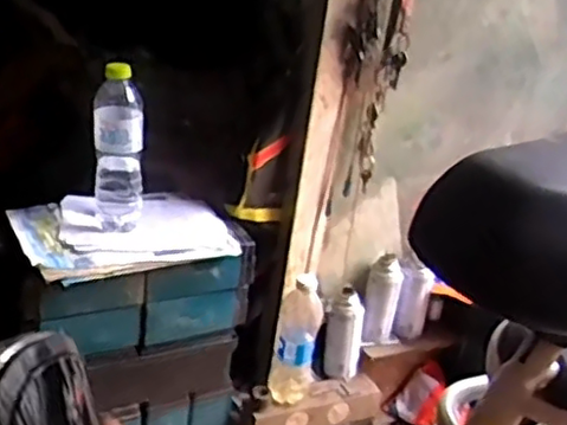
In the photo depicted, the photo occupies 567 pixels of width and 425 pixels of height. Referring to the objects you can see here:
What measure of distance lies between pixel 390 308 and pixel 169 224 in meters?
0.466

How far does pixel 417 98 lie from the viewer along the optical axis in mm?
1238

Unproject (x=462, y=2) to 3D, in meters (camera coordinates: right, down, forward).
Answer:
(0.268, -0.315, 1.195)

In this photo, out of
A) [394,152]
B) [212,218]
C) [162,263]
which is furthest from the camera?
[394,152]

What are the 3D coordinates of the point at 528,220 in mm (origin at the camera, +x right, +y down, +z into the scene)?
(163, 6, 524)

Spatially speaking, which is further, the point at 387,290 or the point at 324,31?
the point at 387,290

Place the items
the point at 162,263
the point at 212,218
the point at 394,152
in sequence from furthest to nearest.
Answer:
the point at 394,152 → the point at 212,218 → the point at 162,263

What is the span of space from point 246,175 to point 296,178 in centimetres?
7.6

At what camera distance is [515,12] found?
125.3 centimetres

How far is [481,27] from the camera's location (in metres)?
1.241

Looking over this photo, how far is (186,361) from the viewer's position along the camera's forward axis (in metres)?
1.153

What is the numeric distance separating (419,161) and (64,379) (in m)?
1.047

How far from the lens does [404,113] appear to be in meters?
1.228

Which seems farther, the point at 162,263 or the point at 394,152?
the point at 394,152

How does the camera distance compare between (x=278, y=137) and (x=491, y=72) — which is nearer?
(x=278, y=137)

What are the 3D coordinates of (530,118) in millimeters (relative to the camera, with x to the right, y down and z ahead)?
(440, -165, 1407)

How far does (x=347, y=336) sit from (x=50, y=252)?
564mm

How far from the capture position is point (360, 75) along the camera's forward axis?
44.07 inches

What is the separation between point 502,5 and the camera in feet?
4.059

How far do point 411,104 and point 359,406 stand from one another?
51.2 centimetres

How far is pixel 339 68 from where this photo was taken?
1108 millimetres

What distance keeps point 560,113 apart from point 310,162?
1.799ft

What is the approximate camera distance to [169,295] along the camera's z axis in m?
1.075
